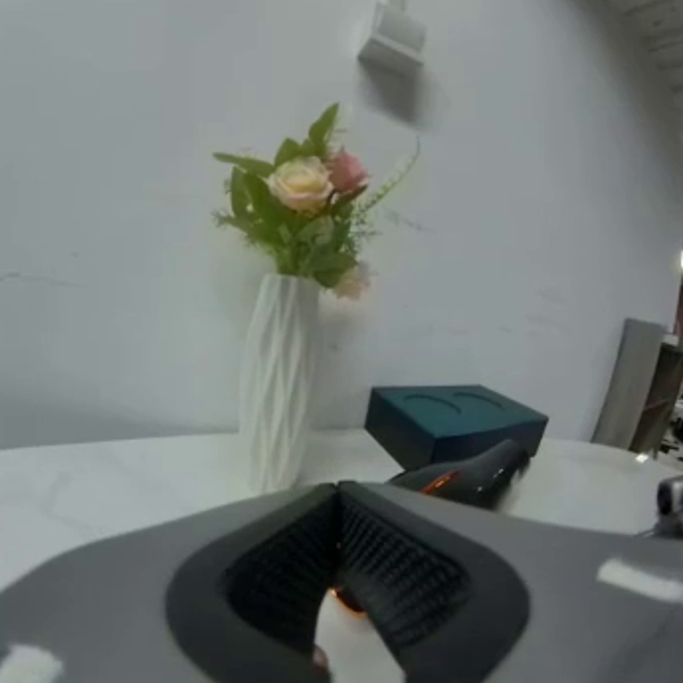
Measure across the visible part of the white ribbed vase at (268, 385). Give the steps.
True span ≈ 6.1 cm
Edges: (240, 383), (311, 388)
Span in the image = sqrt((311 - 240)^2 + (388 - 383)^2) = 71 px
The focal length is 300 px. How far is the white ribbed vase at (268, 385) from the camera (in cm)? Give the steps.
Depth = focal length * true span / span in the image = 300 * 6.1 / 71 = 25.8 cm
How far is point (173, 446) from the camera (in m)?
0.311
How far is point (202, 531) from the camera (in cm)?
6.7
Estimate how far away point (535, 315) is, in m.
0.525
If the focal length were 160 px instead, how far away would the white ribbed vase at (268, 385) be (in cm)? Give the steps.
Depth = focal length * true span / span in the image = 160 * 6.1 / 71 = 13.7 cm
